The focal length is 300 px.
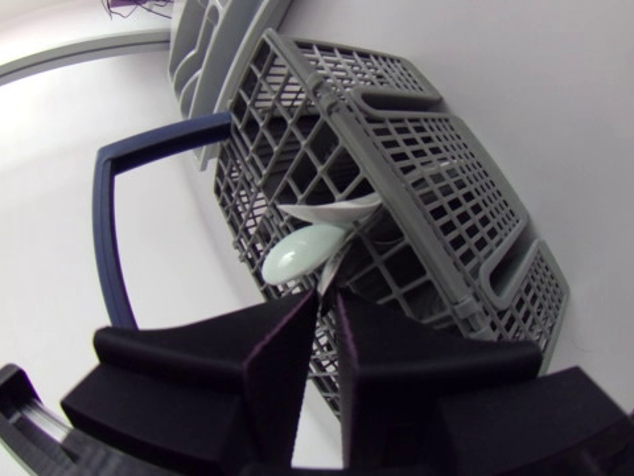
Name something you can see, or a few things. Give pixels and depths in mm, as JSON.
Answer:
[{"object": "pale green spoon bowl", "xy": [303, 251], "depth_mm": 113}, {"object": "white spoon", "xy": [330, 210], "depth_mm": 104}]

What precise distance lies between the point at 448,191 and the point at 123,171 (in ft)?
0.55

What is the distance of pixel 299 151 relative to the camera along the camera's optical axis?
0.13m

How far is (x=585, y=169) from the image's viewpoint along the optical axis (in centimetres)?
11.9

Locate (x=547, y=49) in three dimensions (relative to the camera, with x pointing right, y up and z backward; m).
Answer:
(0.135, 0.109, -0.110)

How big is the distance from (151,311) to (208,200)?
11.07 inches

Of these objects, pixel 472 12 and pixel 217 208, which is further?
pixel 217 208

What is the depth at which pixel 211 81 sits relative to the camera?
1.269ft

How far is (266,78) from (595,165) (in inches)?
7.58

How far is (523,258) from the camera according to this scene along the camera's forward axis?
13.2cm

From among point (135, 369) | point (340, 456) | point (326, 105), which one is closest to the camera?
point (135, 369)

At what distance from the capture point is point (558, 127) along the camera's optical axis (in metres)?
0.12

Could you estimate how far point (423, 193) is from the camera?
0.11 m

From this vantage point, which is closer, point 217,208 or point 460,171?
point 460,171

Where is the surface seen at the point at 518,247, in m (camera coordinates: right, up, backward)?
(0.135, -0.009, -0.169)

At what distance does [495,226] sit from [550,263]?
6.0 centimetres

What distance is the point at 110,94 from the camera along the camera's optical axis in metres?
0.78

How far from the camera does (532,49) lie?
11.7 centimetres
